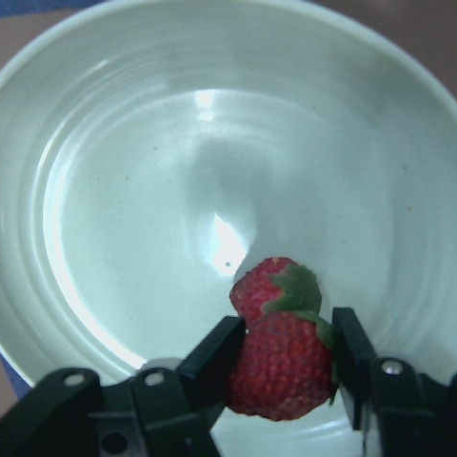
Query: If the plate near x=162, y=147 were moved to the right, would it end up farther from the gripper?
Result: No.
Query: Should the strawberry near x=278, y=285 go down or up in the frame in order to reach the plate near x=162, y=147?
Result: Up.
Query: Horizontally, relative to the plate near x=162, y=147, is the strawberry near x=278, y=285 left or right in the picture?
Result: Right.
